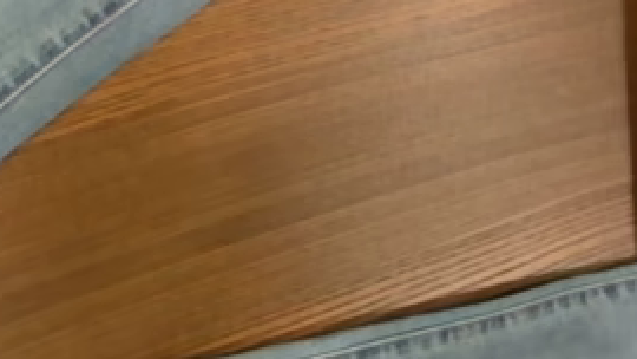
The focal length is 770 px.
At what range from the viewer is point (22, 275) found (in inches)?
13.64

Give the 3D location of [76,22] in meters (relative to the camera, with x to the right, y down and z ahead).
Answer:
(-0.114, -0.075, 0.349)

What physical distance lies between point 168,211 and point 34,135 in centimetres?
7.7

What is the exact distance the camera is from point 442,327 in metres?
0.453

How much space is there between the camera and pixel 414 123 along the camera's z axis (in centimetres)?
43.8

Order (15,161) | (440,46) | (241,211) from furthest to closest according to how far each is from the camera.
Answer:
(440,46)
(241,211)
(15,161)

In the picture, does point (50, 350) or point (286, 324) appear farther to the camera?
point (286, 324)

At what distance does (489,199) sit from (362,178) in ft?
0.272

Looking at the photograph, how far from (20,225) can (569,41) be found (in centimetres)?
32.9

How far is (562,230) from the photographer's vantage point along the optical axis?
490mm

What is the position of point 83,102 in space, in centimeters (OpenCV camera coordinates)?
(-11.2, -3.7, 35.4)

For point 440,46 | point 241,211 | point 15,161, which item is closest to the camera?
point 15,161

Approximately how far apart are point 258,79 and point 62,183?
0.113 metres

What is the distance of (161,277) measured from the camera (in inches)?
14.90

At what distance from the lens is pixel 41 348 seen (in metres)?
0.353

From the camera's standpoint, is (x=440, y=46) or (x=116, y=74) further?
(x=440, y=46)

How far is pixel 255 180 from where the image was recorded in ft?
1.305

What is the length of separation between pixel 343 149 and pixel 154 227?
11.1 cm

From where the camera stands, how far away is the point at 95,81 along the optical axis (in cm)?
35.5

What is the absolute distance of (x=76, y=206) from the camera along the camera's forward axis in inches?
14.04

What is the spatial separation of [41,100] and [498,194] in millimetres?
264

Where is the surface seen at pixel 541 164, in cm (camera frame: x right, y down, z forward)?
(12.5, -0.9, 47.9)

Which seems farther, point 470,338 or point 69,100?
point 470,338
